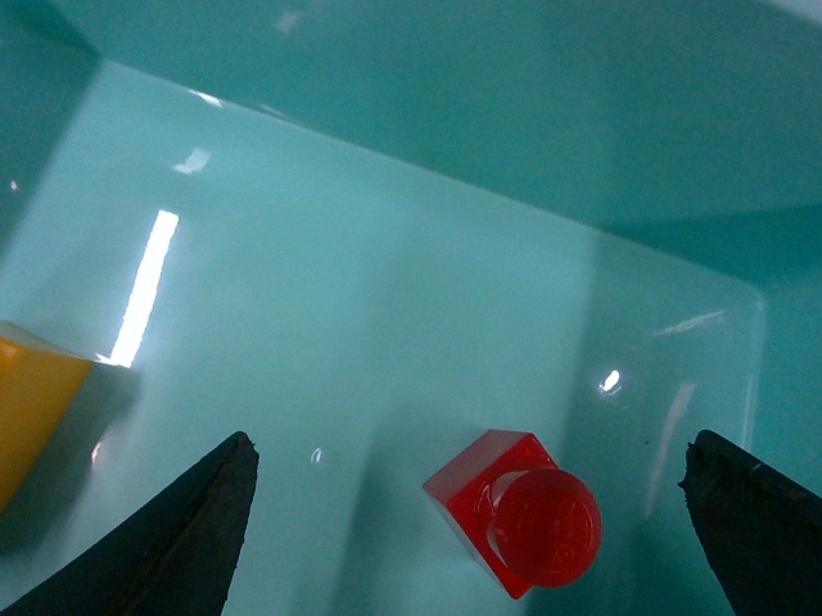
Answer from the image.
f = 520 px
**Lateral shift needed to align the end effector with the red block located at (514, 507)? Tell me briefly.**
1.3 cm right, approximately.

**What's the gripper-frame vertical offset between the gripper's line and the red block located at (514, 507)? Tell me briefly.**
I'd say 2.5 cm down.

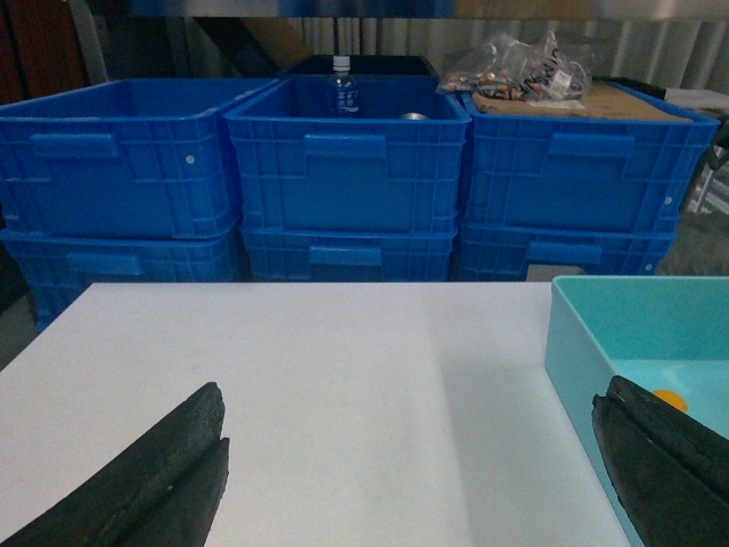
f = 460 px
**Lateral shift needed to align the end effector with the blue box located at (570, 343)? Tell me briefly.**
16.5 cm right, approximately.

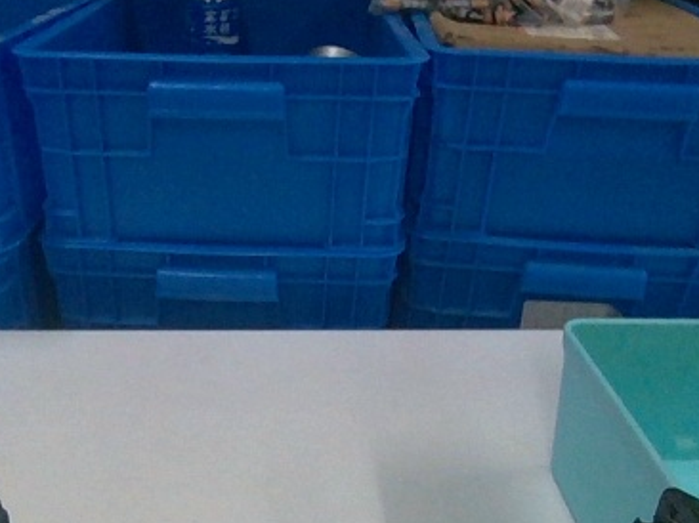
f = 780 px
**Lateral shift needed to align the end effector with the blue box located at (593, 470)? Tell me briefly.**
16.7 cm right, approximately.

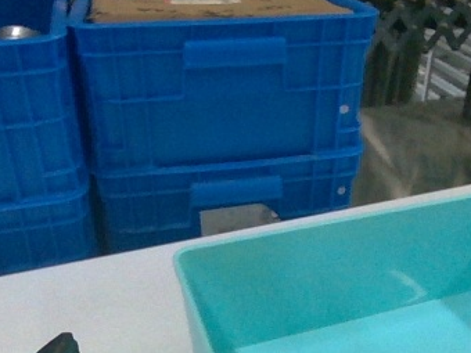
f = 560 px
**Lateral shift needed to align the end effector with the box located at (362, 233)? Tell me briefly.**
6.7 cm right, approximately.

